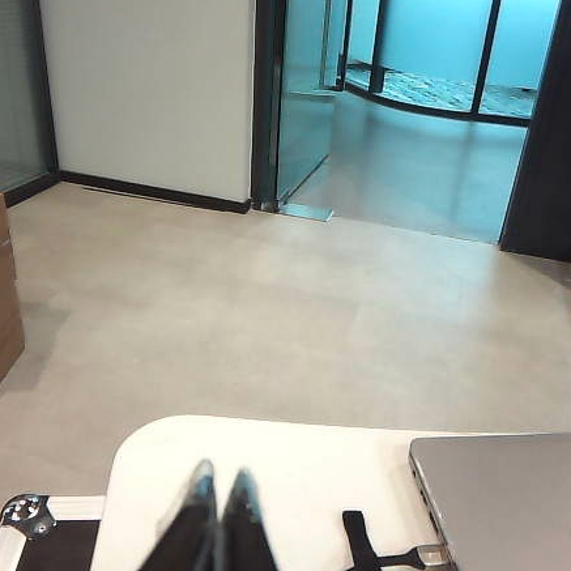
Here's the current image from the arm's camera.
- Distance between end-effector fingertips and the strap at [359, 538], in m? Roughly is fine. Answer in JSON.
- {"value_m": 0.30}
